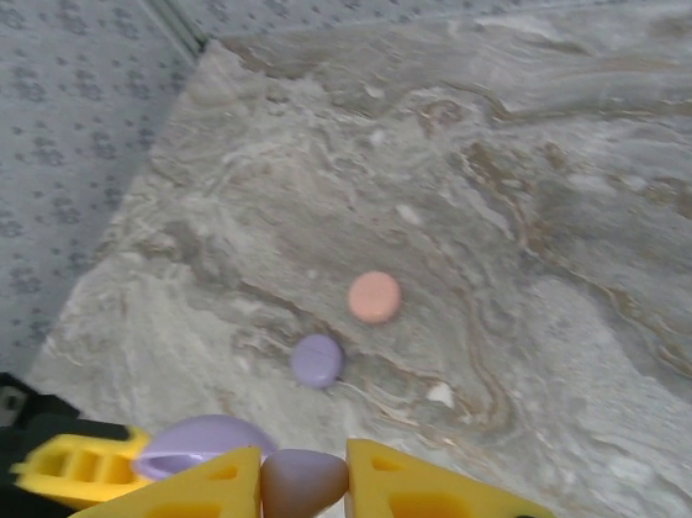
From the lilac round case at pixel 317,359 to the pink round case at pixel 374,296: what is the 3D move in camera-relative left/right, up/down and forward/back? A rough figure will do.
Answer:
2 in right; 2 in up; 0 in back
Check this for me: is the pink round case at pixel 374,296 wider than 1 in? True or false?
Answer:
true
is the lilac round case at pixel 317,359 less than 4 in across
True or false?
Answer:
true
